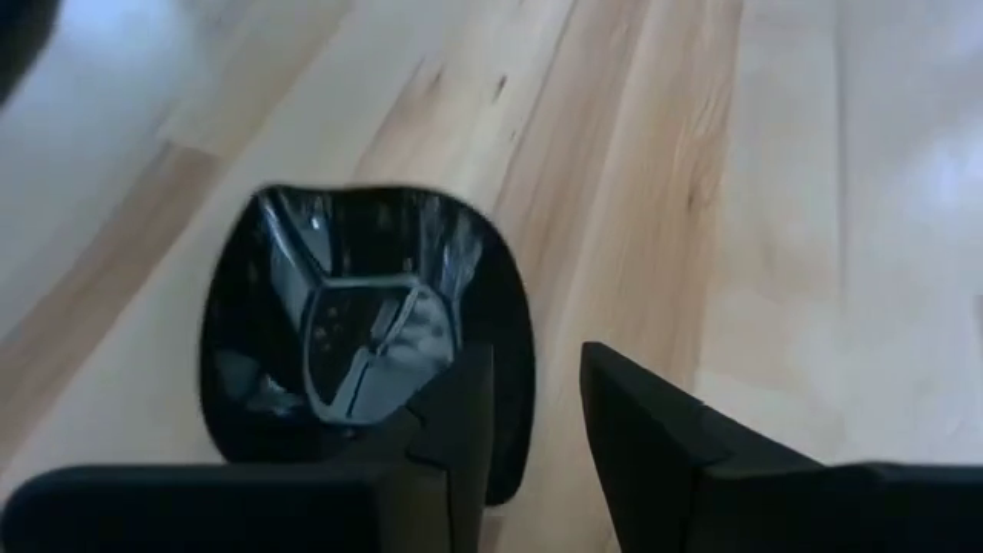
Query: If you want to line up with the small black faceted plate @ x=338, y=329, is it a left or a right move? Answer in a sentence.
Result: Relative to the end effector, the small black faceted plate @ x=338, y=329 falls on the left.
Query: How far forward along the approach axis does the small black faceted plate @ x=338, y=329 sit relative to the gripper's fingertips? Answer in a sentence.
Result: Along the tool axis, the small black faceted plate @ x=338, y=329 sits beyond the tool tip by 3.4 cm.
